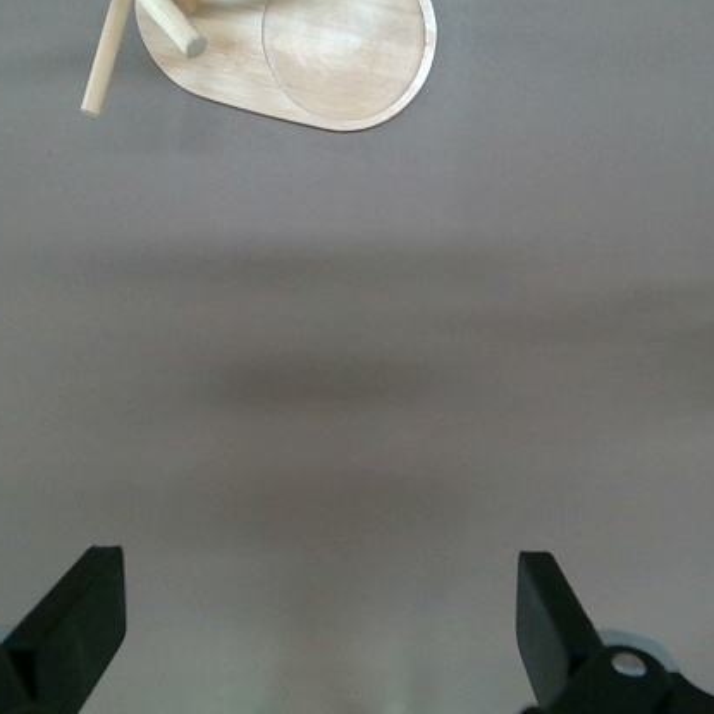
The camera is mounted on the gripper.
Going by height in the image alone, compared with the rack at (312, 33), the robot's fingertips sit lower.
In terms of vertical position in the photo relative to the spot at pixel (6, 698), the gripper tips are further up.
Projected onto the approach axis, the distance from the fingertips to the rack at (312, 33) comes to 35.0 cm.
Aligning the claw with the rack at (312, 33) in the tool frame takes 3.1 cm left and 23.6 cm up.
